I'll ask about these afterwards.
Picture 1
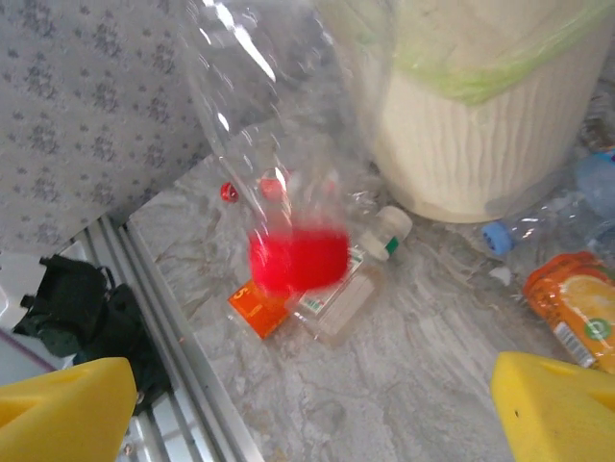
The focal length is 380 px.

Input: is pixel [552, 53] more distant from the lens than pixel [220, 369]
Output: no
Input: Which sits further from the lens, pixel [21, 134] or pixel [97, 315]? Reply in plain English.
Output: That would be pixel [21, 134].
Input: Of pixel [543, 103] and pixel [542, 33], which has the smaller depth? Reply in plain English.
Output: It looks like pixel [542, 33] is nearer.
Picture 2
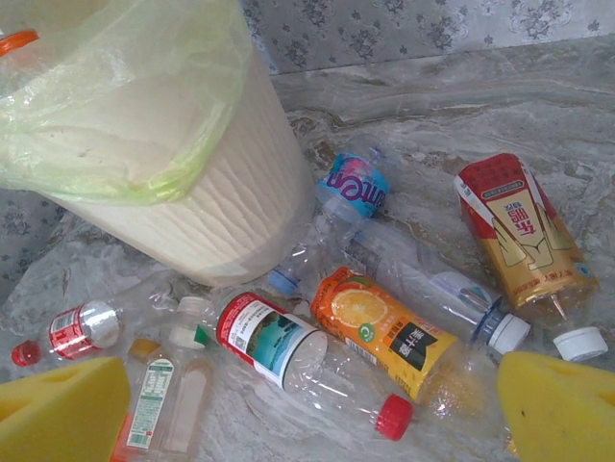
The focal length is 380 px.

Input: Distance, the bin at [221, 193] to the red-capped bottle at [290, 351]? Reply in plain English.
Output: Best guess: 0.149 m.
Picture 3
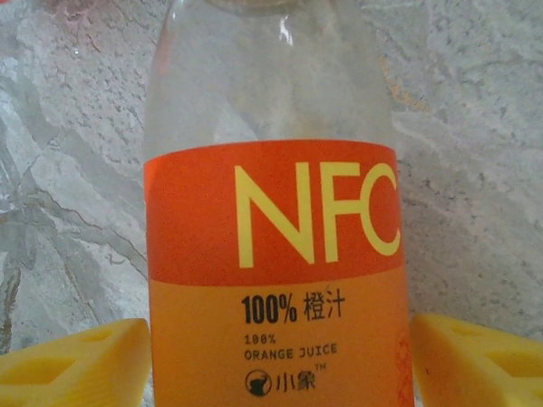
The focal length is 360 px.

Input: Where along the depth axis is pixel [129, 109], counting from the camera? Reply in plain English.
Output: 0.138 m.
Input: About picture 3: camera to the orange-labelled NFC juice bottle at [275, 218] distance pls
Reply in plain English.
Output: I'd estimate 0.058 m.
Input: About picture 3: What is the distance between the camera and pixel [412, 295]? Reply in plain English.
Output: Close to 0.103 m.
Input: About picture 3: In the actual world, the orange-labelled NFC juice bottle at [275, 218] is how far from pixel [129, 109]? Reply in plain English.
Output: Best guess: 0.105 m.
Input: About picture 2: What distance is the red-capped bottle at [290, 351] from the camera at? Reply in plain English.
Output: Close to 0.324 m.
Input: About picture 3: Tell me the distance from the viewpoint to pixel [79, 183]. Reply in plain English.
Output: Roughly 0.149 m from the viewpoint.
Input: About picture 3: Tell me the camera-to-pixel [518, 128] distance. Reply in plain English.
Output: 0.092 m.
